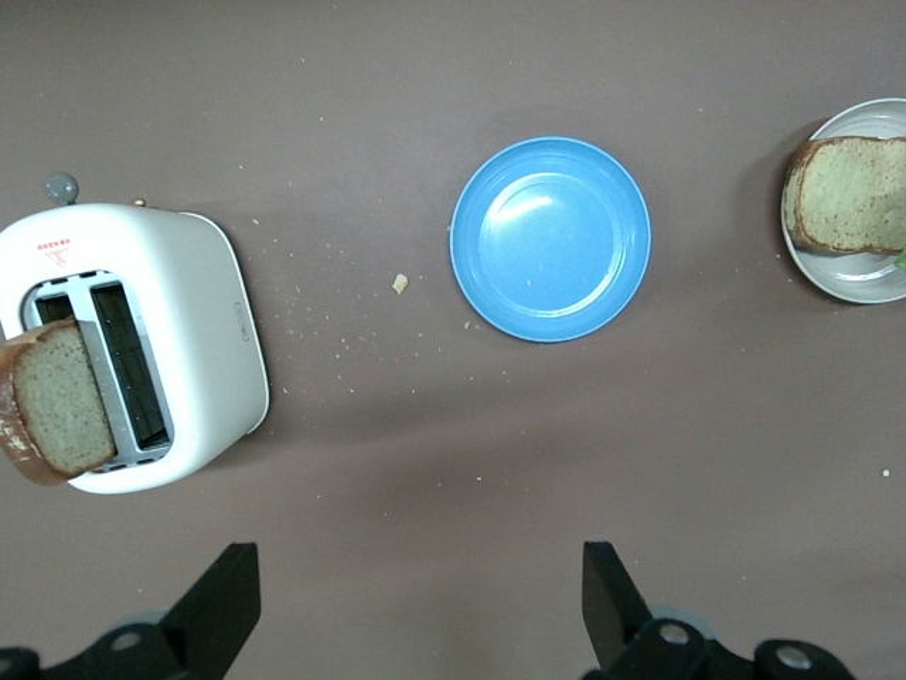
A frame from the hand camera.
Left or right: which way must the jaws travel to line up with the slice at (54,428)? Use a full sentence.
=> The slice at (54,428) is positioned to the gripper's left.
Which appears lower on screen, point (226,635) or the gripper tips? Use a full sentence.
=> In the image, point (226,635) appears lower than the gripper tips.
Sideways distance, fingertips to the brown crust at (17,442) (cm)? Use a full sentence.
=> The off-center distance of the brown crust at (17,442) from the gripper centerline is 26.8 centimetres to the left.
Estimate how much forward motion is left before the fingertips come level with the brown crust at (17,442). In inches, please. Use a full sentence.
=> The brown crust at (17,442) lies ahead of the gripper tips, along the gripper axis, by 7.0 inches.
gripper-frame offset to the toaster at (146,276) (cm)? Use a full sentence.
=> The hand-frame displacement from the fingertips to the toaster at (146,276) is 21.9 centimetres to the left, 9.2 centimetres up and 24.6 centimetres forward.
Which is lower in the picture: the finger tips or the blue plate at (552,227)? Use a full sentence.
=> The finger tips are lower in the picture.
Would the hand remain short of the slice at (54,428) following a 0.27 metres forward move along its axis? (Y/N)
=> N.
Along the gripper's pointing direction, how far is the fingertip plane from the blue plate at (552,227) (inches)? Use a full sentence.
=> Ignoring sideways offset, the blue plate at (552,227) is ahead of the fingertips along the gripper's axis by 15.8 inches.
